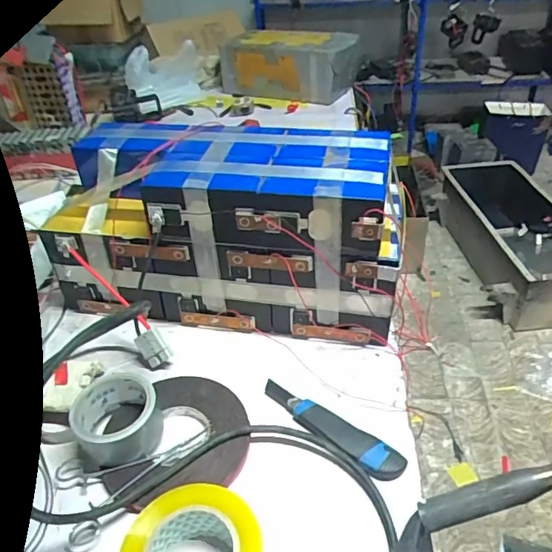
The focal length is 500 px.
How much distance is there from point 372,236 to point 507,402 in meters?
1.147

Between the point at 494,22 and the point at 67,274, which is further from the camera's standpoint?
the point at 494,22

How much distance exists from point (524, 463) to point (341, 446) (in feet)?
3.354

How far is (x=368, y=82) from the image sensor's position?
2.756 metres

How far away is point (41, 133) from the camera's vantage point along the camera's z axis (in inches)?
45.38

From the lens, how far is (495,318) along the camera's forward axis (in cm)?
172.4

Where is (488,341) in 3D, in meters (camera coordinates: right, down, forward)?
(0.715, 0.221, 1.678)

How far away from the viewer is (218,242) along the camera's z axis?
2.118ft

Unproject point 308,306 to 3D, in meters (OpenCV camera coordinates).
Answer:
(0.044, 0.041, 0.676)

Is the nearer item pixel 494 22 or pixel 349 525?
pixel 349 525

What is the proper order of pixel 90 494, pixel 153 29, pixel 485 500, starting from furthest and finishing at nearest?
pixel 153 29, pixel 90 494, pixel 485 500

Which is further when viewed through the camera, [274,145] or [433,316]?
[433,316]

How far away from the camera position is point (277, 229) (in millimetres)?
602

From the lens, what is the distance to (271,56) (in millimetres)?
1553

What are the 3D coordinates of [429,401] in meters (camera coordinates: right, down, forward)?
(0.463, 0.379, 1.501)

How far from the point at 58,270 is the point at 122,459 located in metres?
0.317

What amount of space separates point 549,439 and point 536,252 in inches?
31.94

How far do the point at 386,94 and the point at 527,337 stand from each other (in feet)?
5.302

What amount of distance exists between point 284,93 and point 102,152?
98.0 centimetres

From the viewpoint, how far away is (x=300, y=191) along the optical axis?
585 mm

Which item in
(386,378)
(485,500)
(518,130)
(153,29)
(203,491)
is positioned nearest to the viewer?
(485,500)

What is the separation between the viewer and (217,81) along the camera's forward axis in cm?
173.0

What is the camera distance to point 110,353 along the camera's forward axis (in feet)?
2.315
